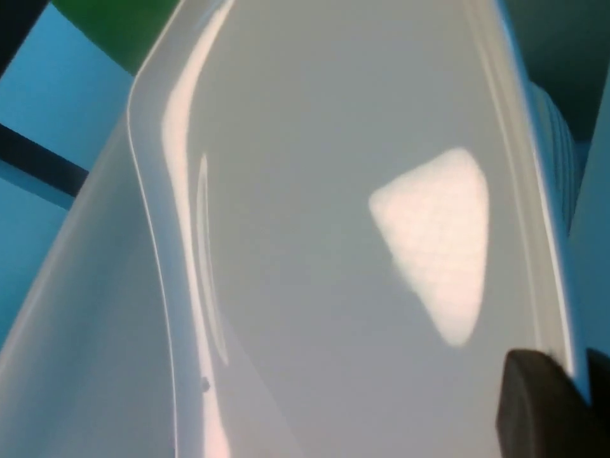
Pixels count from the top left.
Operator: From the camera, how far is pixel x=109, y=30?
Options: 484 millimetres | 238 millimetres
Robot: 484 millimetres
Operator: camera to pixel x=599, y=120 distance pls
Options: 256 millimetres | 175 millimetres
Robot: 175 millimetres
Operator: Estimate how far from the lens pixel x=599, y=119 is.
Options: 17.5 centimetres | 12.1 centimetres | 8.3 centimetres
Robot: 17.5 centimetres
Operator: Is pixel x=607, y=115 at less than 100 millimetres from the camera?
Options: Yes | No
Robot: No
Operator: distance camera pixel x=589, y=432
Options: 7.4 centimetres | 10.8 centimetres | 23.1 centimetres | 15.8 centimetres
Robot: 7.4 centimetres
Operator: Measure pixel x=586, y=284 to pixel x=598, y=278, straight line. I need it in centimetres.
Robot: 0.3 centimetres
